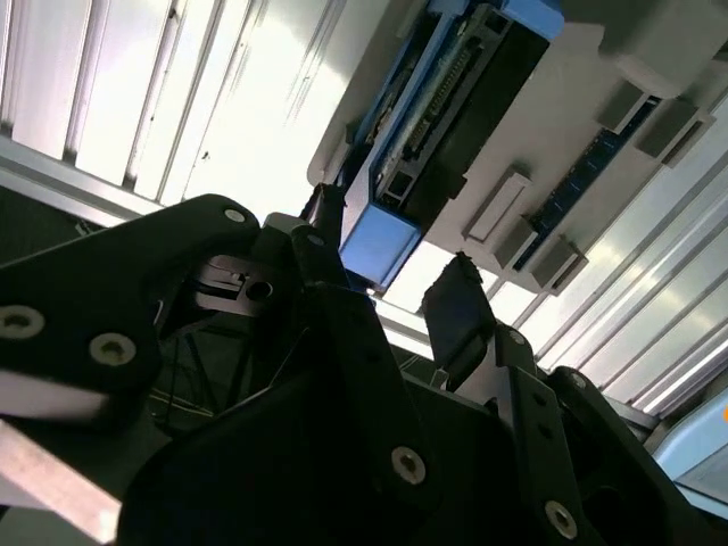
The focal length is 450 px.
The nearer to the camera, of point 488,132 and point 580,414, is point 580,414.
The camera is separated from point 173,440 by 62 millimetres.
The camera sees point 264,50 at a depth of 268 millimetres.
